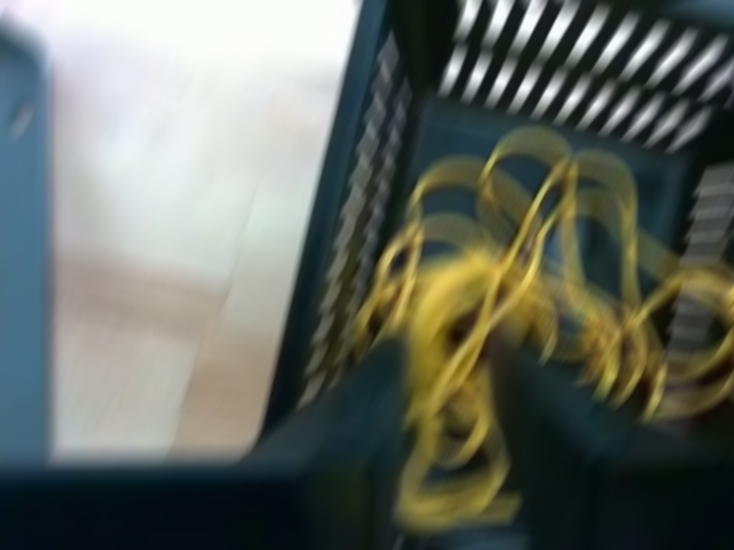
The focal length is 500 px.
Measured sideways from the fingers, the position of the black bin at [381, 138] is 17 mm to the left.
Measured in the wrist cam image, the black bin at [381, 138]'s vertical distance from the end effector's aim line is 44 mm up.
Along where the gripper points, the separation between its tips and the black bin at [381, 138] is 28 mm.
